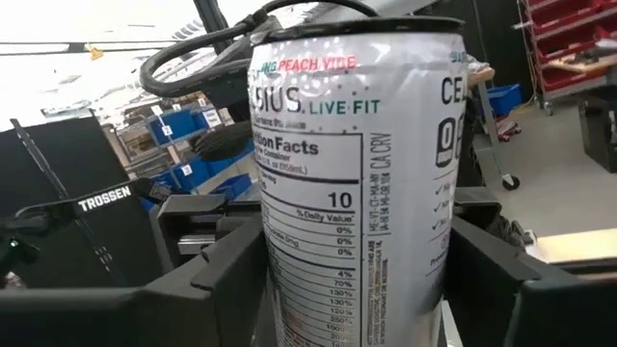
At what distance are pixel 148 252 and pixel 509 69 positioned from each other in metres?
4.35

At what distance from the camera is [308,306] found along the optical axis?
3.26 inches

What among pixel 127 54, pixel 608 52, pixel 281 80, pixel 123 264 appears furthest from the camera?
pixel 127 54

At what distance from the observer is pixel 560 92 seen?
3.48m

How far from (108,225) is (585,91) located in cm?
368.1

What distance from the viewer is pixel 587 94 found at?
7.854ft

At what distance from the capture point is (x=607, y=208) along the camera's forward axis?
190.4cm

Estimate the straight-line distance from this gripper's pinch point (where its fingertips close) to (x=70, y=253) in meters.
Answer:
2.17

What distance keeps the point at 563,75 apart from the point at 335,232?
14.999 ft

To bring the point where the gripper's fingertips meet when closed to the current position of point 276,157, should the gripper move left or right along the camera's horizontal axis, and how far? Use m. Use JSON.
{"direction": "left", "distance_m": 0.019}

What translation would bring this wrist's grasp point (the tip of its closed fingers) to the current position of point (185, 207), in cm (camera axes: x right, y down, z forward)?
(-7.7, -0.1, 5.8)

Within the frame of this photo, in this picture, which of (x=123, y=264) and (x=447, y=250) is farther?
(x=123, y=264)

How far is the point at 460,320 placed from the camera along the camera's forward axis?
0.09 metres

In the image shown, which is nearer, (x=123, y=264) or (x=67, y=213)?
(x=67, y=213)

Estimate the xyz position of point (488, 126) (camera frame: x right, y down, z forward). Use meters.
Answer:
(1.578, -0.431, 2.723)

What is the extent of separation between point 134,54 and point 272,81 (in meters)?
3.94

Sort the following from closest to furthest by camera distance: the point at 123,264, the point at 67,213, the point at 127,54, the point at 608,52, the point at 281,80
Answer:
the point at 281,80 → the point at 67,213 → the point at 123,264 → the point at 608,52 → the point at 127,54

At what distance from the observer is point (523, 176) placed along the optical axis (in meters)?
2.63

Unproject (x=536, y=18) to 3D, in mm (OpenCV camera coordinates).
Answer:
(2580, -1783, 3489)

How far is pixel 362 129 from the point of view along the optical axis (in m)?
0.07

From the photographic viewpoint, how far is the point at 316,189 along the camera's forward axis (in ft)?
0.24

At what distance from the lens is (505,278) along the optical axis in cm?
6.6

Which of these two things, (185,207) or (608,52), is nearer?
(185,207)

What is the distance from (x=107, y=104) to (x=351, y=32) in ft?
12.39

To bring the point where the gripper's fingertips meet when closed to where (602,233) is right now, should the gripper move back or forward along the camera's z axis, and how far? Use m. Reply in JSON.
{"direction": "forward", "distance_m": 0.537}

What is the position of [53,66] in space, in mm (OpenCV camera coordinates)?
(-2152, -913, 2578)
